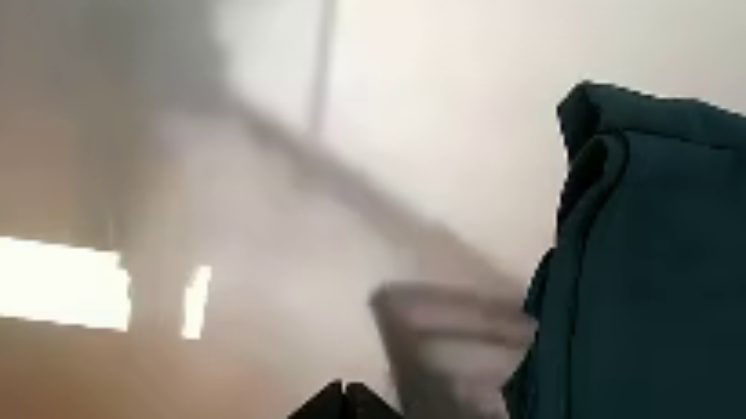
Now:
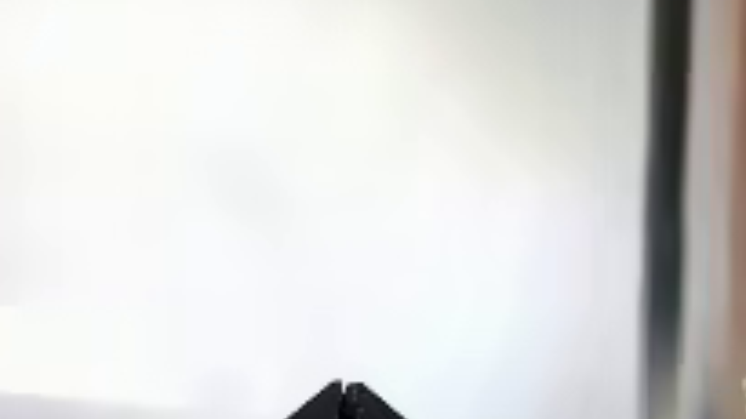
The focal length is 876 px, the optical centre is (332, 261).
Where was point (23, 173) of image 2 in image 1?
out of view
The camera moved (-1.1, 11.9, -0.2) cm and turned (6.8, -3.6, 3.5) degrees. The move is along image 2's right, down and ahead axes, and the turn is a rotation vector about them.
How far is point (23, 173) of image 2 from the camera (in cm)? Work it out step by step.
Match in image 1: out of view, so can't triangulate
Depth by eye ~ 39.8 cm
